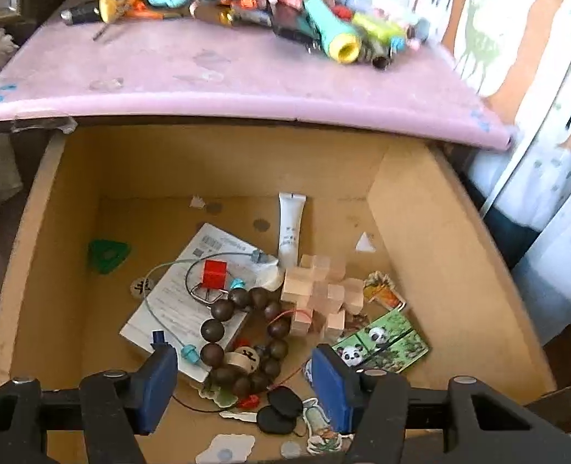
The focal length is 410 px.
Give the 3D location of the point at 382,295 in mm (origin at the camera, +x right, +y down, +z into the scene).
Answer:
(106, 68, 437)

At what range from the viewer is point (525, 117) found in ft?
1.159

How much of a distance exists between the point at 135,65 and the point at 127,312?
0.747 ft

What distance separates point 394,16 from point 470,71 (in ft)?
0.425

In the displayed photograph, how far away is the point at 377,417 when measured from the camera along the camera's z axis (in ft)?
0.251

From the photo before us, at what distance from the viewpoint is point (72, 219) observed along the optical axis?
32.7 cm

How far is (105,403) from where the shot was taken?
0.076m

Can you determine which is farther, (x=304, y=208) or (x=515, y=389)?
(x=304, y=208)

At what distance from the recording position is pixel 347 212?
513 millimetres

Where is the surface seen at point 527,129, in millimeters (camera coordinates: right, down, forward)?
(247, -105, 355)

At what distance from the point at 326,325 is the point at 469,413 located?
28.5 cm

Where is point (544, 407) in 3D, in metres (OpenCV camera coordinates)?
(0.162, 0.103, 0.198)

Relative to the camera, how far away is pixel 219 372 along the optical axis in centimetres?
31.3

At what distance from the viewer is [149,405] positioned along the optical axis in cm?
8.6

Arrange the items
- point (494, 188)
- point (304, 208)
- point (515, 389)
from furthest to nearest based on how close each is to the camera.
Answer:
1. point (304, 208)
2. point (494, 188)
3. point (515, 389)

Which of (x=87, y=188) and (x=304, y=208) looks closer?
(x=87, y=188)

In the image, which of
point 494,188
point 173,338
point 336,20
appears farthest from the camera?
point 494,188

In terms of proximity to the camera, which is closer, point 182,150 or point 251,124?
point 251,124

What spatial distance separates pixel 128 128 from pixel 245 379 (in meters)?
0.274

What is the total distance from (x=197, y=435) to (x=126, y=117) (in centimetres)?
26.5

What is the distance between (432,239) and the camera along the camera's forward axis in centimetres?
38.8

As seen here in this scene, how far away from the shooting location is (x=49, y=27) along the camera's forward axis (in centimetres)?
35.3

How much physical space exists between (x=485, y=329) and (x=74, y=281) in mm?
354
